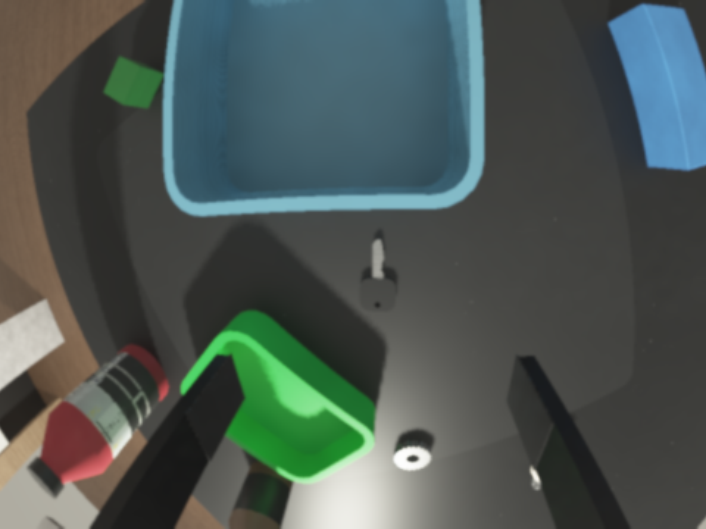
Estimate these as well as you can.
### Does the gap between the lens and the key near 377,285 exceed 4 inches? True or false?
True.

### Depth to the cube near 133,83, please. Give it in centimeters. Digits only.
16.3

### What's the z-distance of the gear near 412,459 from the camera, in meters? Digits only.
0.252

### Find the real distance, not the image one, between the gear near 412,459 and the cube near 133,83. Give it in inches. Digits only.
14.4

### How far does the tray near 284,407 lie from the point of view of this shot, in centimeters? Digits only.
24.9

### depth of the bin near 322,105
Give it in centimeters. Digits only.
18.0

